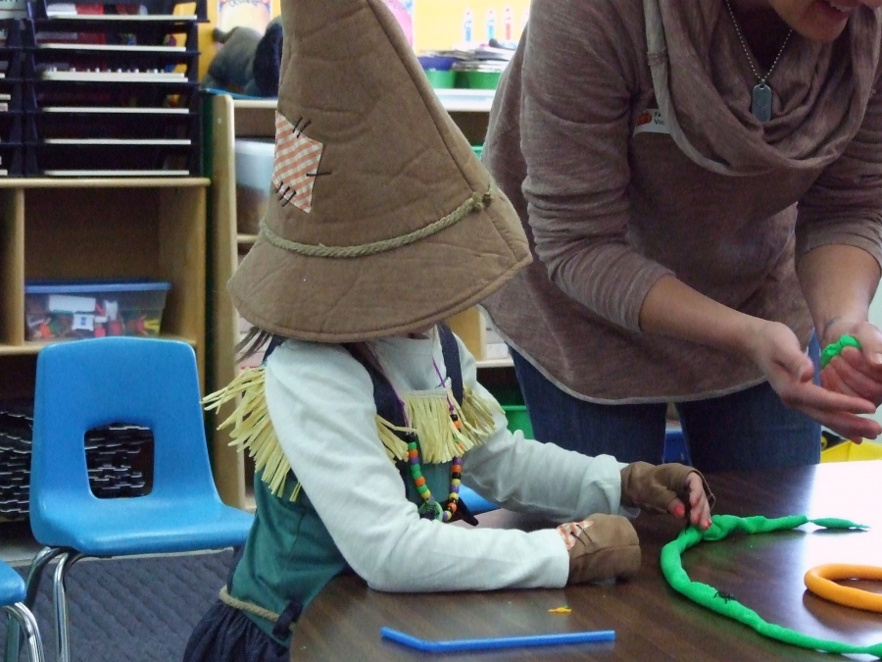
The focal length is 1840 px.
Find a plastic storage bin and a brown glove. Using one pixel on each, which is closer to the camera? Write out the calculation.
Plastic storage bin: pixel (93, 308), depth ≈ 401.0 cm
Brown glove: pixel (658, 485), depth ≈ 219.8 cm
Comparison: 219.8 < 401.0
Answer: brown glove
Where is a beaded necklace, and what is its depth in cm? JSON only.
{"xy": [419, 479], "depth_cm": 215.1}
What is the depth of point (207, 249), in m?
4.165
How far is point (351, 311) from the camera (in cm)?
206.8
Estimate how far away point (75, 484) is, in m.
3.044
